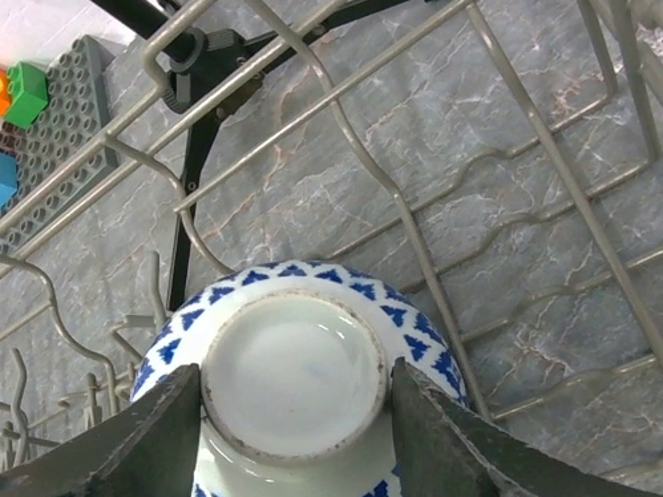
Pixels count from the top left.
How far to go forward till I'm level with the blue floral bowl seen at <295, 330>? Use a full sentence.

Along the tool axis, the blue floral bowl seen at <295, 330> sits beyond the tool tip by 0.8 cm.

